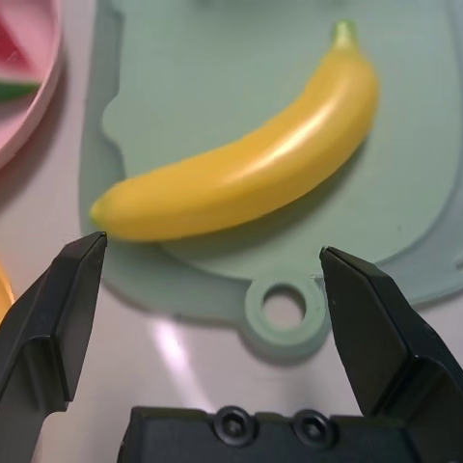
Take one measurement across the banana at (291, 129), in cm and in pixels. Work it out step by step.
True size ≈ 13.6 cm
Edge pixels: (139, 241), (374, 70)
Apparent size = sqrt((374 - 139)^2 + (241 - 70)^2) = 291 px
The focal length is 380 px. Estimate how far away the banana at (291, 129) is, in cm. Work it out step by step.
Distance = focal length * true size / apparent size = 380 * 13.6 / 291 = 17.8 cm
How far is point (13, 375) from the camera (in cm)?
7.1
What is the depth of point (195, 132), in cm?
21.9
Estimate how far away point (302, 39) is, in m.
0.216
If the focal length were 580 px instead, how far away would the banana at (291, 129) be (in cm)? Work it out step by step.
Distance = focal length * true size / apparent size = 580 * 13.6 / 291 = 27.1 cm
